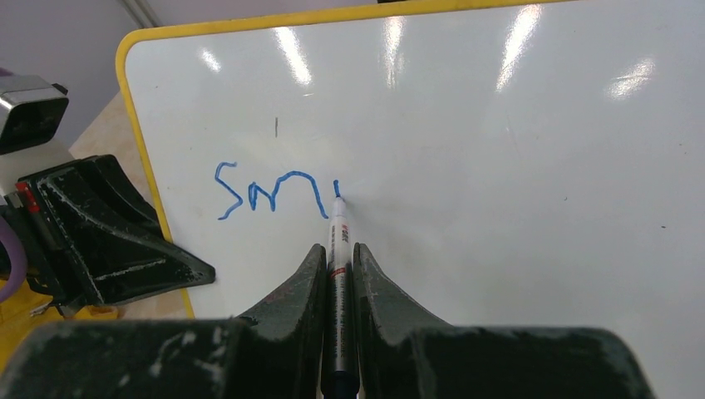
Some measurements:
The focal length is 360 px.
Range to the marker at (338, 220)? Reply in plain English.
In camera coordinates, the marker at (338, 220) has a depth of 17.5 centimeters.
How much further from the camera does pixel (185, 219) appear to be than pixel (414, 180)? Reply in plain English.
Taking pixel (414, 180) as the reference, pixel (185, 219) is farther away by 6.1 centimeters.
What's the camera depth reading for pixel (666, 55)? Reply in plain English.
The distance between the lens and pixel (666, 55) is 13.9 centimeters.
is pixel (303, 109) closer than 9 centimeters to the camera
no
